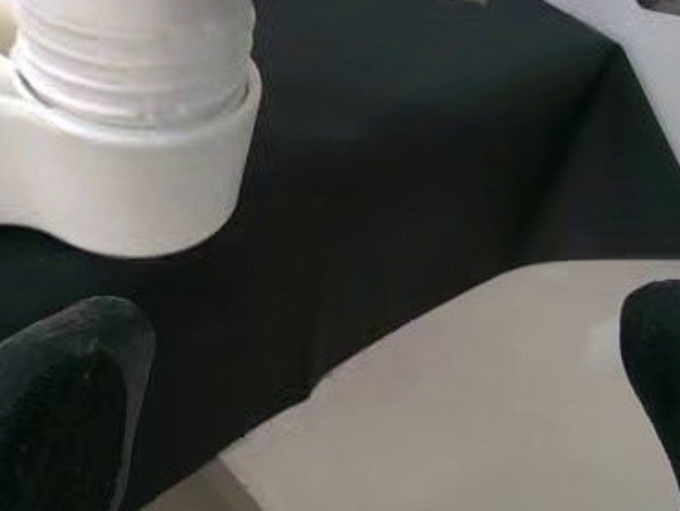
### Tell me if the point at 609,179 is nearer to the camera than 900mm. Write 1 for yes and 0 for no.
1

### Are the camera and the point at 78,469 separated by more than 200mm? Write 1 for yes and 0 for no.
0

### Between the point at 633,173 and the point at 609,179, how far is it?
Approx. 12mm

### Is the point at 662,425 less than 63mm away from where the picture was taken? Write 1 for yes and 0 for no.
0

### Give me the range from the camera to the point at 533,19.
Approx. 347mm

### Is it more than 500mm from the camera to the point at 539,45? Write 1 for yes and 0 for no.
0

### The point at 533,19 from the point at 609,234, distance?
Approx. 109mm

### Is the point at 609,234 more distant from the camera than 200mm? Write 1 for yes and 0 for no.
1

